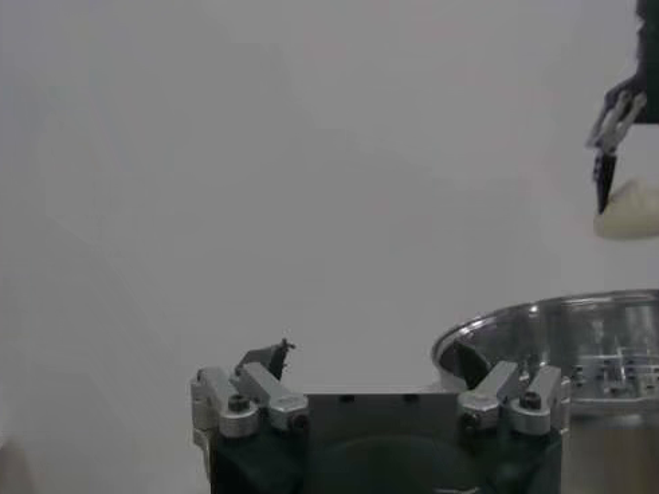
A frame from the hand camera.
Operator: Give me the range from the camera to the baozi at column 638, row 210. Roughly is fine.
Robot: It's 394 mm away.
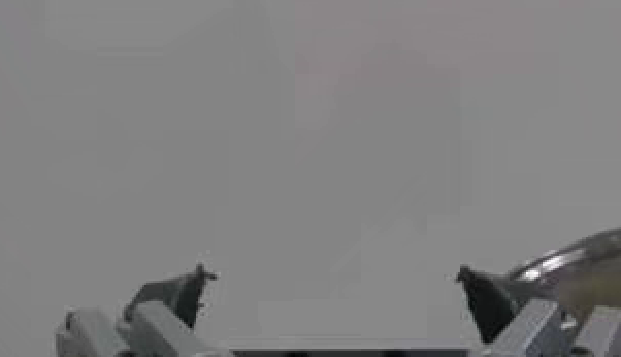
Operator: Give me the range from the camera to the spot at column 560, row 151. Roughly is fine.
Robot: It's 692 mm away.
